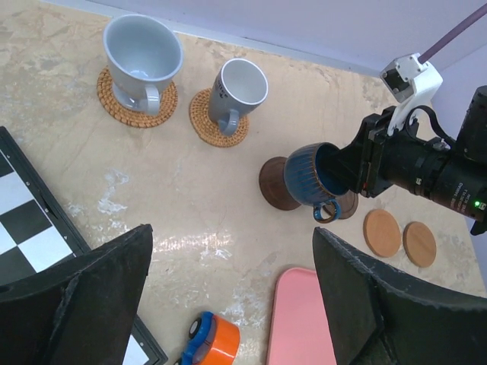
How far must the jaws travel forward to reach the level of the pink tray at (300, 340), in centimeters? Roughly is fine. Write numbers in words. four centimetres
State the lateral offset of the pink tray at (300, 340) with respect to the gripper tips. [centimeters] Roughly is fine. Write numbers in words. eight centimetres right
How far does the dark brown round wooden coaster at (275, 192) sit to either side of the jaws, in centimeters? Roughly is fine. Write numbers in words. five centimetres right
